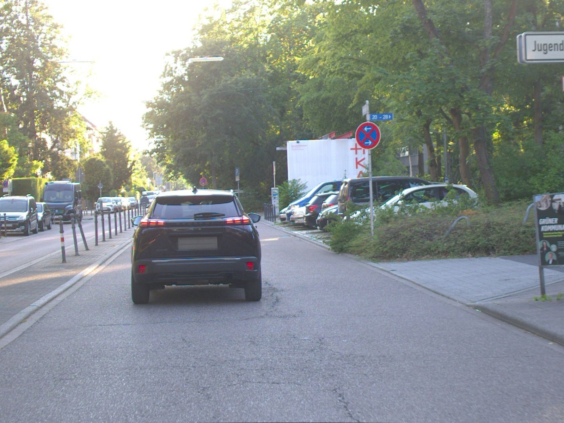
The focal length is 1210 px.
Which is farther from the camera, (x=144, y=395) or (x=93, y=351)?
(x=93, y=351)

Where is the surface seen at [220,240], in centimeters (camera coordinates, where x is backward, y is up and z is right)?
(-1553, -37, -79)

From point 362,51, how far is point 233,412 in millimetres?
36975

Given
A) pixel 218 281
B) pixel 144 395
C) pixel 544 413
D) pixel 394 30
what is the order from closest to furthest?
pixel 544 413 < pixel 144 395 < pixel 218 281 < pixel 394 30

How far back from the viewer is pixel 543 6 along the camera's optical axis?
31628mm

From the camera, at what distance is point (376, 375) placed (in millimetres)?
9887

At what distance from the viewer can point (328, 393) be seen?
29.7 ft

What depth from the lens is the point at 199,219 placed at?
15.6 metres

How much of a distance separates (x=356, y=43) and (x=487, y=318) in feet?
90.3

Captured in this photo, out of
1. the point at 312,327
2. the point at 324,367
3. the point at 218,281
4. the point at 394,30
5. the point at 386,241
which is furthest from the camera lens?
the point at 394,30

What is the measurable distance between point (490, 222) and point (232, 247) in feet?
30.6

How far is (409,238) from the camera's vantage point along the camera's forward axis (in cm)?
2477

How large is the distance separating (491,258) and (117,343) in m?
11.5

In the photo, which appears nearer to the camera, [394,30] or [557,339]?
[557,339]

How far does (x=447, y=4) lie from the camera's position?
32252 millimetres

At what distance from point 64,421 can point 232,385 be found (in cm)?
173

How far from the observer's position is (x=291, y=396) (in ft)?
29.5

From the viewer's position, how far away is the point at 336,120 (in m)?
71.5

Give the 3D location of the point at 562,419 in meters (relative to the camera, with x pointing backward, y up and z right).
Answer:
(-7.99, -1.37, 1.86)

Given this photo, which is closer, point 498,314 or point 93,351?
point 93,351

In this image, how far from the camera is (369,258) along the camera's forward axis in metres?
25.6

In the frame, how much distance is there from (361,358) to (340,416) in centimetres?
264

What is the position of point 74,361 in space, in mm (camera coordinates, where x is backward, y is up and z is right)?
(-10983, -1353, -1887)
